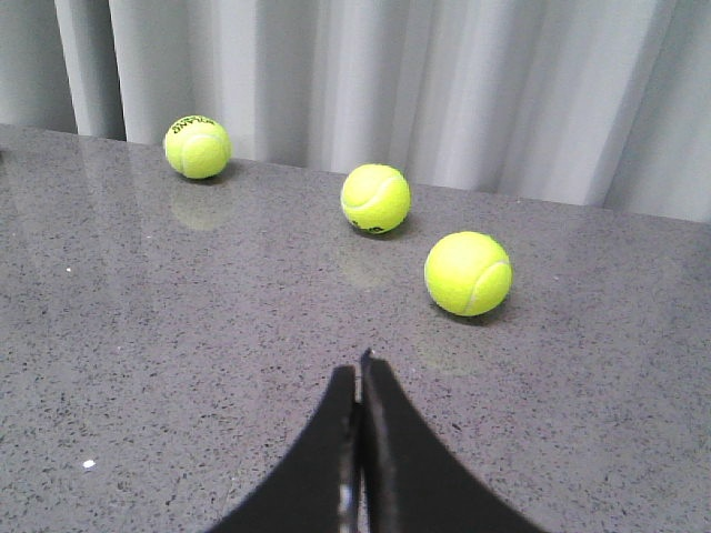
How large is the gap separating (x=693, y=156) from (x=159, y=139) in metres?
0.62

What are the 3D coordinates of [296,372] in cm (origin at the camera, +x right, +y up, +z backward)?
(-3.8, -8.0, -36.9)

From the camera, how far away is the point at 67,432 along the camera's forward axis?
31.3 centimetres

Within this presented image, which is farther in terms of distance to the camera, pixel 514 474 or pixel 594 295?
pixel 594 295

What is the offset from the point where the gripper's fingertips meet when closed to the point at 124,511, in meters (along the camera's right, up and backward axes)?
(-0.117, -0.097, -0.161)

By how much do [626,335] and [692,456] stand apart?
0.376 ft

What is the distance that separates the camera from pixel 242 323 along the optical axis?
0.41 metres

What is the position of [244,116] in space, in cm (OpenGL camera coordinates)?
(-12.4, 15.9, -63.4)

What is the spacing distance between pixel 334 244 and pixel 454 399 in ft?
0.67

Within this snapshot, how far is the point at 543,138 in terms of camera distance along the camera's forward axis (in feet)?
2.09

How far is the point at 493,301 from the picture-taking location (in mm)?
416

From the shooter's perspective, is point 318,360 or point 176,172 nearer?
point 318,360

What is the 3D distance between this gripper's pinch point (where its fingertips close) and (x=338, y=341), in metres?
0.28

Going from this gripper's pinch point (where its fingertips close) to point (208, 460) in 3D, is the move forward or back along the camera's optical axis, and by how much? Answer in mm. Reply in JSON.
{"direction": "forward", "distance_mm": 190}

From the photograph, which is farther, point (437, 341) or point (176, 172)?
point (176, 172)

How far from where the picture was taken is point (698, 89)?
0.58 metres

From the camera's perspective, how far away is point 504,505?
0.07 metres

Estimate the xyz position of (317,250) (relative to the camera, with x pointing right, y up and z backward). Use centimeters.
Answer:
(-3.2, 0.3, -50.2)

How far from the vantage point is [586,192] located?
640 millimetres

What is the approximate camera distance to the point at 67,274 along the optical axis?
1.437 ft

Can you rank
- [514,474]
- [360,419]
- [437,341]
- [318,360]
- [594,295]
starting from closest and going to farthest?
1. [360,419]
2. [514,474]
3. [318,360]
4. [437,341]
5. [594,295]

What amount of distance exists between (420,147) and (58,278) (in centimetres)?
41.2

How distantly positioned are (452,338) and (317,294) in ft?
0.37

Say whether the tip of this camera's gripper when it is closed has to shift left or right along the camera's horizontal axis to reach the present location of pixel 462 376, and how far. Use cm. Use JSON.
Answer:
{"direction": "right", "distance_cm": 7.4}

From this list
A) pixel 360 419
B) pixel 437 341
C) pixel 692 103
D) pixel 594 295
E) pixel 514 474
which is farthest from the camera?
pixel 692 103

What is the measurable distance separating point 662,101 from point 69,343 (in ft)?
2.05

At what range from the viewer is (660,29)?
0.56 m
